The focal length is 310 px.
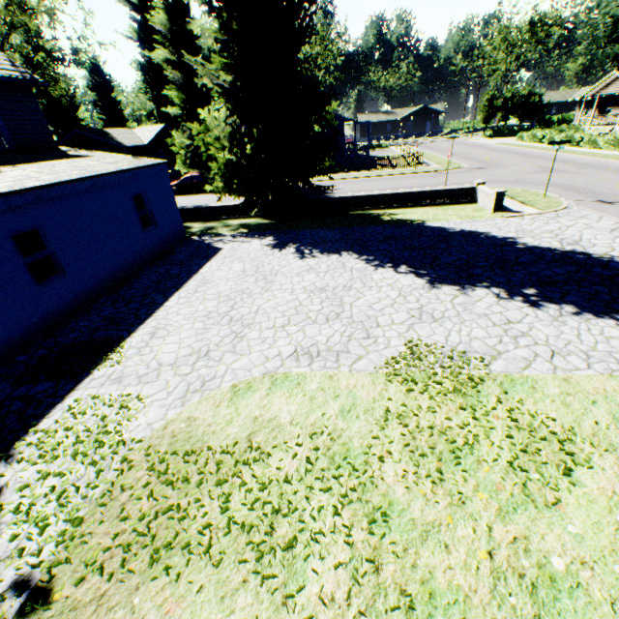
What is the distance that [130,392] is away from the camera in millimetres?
6023

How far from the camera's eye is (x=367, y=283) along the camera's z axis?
30.0 ft

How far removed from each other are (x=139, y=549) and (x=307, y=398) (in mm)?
2943

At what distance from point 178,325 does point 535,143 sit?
48020 millimetres

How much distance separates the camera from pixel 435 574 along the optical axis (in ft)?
10.5

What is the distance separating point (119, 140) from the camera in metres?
38.1

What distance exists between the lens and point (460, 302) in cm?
777

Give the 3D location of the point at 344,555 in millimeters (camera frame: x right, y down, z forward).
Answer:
(389, 2711, 3408)

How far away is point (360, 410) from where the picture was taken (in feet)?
16.8

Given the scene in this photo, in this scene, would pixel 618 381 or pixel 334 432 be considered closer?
pixel 334 432

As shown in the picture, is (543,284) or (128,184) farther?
(128,184)

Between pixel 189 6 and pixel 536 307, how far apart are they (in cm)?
3404

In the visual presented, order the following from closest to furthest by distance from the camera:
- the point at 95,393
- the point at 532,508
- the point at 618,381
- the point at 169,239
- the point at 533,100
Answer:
1. the point at 532,508
2. the point at 618,381
3. the point at 95,393
4. the point at 169,239
5. the point at 533,100

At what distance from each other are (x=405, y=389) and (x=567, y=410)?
2.37 metres

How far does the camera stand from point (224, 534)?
3672 mm

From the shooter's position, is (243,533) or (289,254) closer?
(243,533)

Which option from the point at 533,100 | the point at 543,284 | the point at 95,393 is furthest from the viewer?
the point at 533,100

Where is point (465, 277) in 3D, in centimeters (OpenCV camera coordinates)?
(451, -94, 895)

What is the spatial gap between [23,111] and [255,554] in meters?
18.3

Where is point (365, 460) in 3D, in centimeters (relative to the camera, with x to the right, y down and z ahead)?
(76, 208, 425)

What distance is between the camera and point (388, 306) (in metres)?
7.94

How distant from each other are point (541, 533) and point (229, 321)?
270 inches

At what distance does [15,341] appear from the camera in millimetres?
7801
